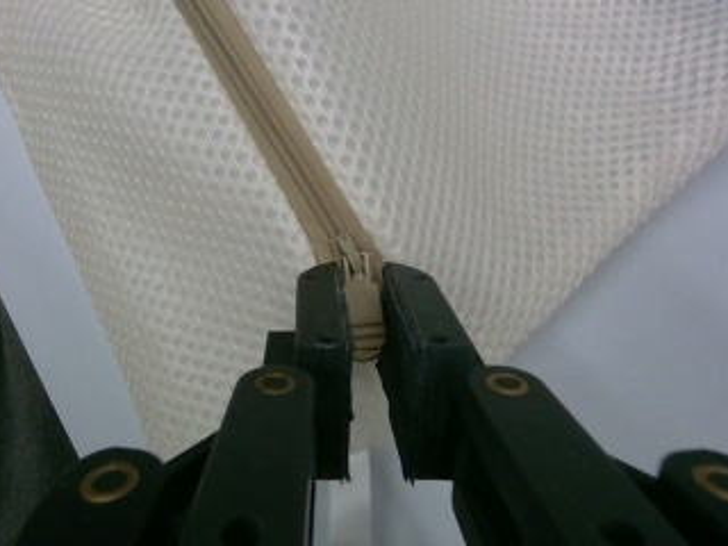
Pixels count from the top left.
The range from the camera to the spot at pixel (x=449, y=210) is 0.12 m.
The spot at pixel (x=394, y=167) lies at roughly 0.11 m from the camera.
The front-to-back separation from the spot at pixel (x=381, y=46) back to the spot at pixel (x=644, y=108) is 0.04 m.
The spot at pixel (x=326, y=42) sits 0.11 m from the camera.
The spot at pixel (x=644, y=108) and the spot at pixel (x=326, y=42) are 0.11 m apart.
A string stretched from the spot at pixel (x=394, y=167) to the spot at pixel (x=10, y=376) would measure 0.17 m.
